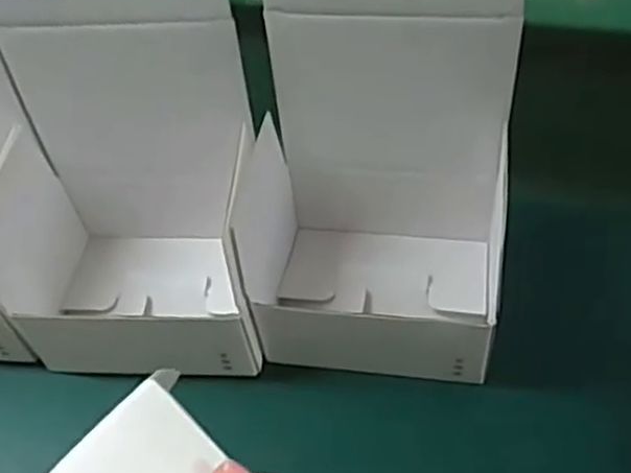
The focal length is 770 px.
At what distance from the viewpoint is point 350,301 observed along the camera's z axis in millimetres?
514

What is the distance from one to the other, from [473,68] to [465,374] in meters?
0.182

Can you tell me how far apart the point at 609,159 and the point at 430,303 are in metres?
0.263

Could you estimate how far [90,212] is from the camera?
0.544m

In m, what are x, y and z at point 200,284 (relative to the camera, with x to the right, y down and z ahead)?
(-0.081, 0.035, 0.541)

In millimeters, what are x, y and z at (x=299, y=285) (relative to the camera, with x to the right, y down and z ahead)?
(-11, 35, 531)

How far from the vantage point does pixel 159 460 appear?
0.207 m

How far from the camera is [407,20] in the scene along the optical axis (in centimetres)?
43.6

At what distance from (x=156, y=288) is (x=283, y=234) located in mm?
97

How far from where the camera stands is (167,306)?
0.531 meters

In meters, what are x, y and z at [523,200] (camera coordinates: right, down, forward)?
(0.166, -0.027, 0.614)

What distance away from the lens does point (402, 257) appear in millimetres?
531

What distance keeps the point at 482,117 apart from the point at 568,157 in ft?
0.849

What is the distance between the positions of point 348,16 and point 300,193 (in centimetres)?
13.6

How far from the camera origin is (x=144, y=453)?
0.206 m

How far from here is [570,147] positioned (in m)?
0.678

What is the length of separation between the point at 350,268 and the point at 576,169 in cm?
26.4

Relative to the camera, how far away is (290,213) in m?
0.558
